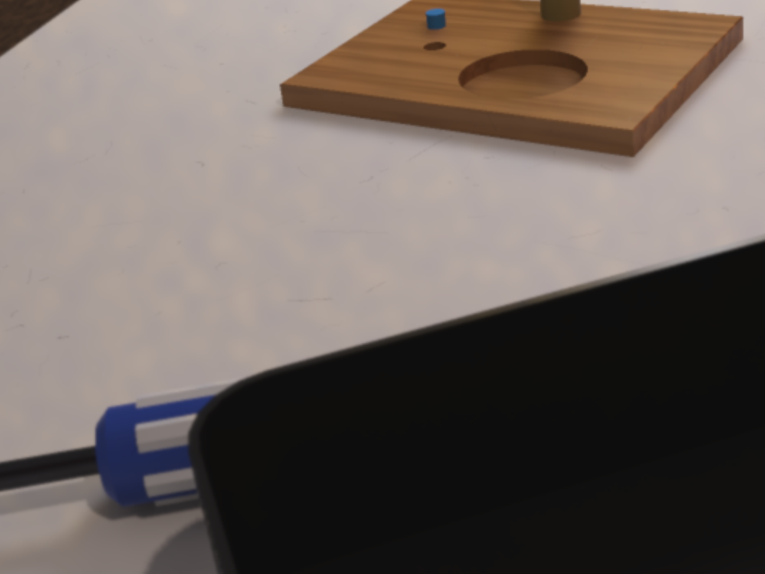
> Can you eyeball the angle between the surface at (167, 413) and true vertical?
82°.
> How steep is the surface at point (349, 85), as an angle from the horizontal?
2°.
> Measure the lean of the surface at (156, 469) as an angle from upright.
19°.
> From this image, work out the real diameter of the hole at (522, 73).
1.9 inches.
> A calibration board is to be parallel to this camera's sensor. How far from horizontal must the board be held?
59°.
